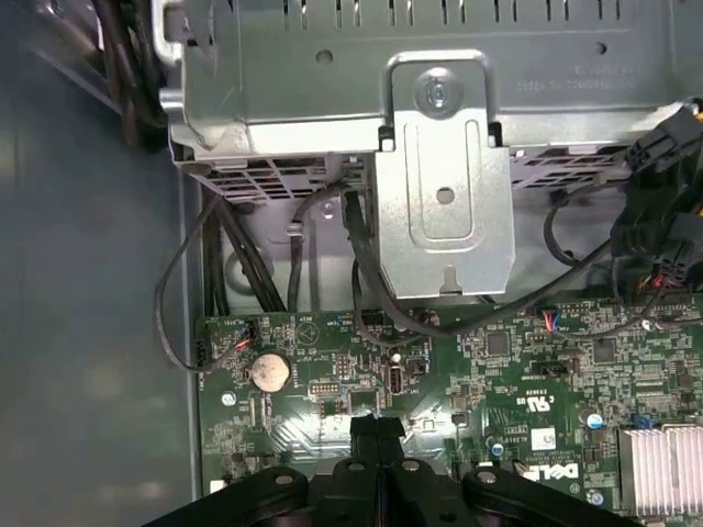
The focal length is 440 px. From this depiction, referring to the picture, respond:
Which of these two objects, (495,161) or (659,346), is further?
(659,346)

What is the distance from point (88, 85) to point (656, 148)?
19.6cm

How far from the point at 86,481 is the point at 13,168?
97 millimetres

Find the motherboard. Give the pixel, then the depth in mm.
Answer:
[495, 361], 238 mm

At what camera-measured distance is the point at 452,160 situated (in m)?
0.156

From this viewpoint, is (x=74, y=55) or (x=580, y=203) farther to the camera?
(x=580, y=203)

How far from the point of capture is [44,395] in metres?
0.118

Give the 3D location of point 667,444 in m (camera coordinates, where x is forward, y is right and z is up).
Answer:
(0.229, 0.168, -0.093)

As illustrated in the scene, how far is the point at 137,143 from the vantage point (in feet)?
0.559

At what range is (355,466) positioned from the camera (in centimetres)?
11.5

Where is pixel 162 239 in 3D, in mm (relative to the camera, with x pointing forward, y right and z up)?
(204, -89, 14)

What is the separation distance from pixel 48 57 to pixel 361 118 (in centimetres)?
9.9

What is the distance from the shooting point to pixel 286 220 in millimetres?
254

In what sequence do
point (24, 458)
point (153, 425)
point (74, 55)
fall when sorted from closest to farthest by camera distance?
point (24, 458) < point (74, 55) < point (153, 425)

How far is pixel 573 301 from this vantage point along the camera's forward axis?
0.240m

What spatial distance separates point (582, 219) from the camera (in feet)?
0.835

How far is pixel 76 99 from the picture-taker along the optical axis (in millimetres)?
141

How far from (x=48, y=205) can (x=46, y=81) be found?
0.037 m
